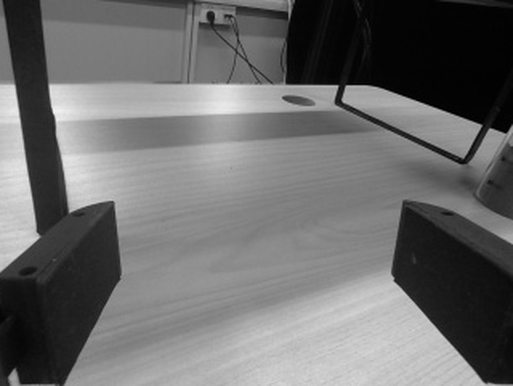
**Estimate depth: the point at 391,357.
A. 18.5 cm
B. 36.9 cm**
A

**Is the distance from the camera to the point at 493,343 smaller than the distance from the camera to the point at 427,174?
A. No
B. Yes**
B

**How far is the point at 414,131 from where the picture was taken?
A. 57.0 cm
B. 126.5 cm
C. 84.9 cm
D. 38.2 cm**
A

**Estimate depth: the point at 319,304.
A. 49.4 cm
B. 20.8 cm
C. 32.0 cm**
B

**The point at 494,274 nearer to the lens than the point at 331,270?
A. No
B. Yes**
B

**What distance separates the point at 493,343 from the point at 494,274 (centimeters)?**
1.4 cm.

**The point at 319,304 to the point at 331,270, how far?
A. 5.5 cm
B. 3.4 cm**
B

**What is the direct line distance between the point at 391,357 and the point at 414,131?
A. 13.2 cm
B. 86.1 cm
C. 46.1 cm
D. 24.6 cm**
C

